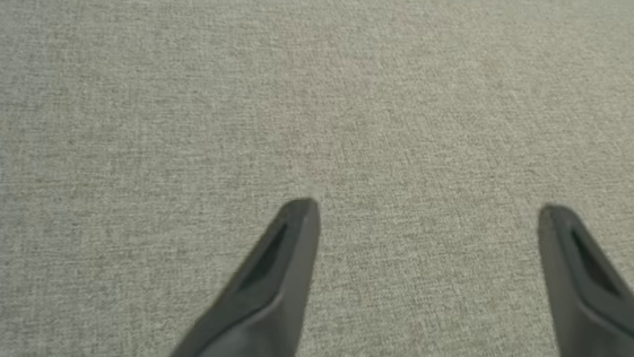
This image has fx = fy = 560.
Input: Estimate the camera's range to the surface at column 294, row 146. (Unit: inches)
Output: 8.4 inches
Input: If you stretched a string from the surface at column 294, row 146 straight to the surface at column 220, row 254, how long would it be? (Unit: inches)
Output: 2.1 inches
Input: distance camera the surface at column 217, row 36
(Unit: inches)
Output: 9.9 inches
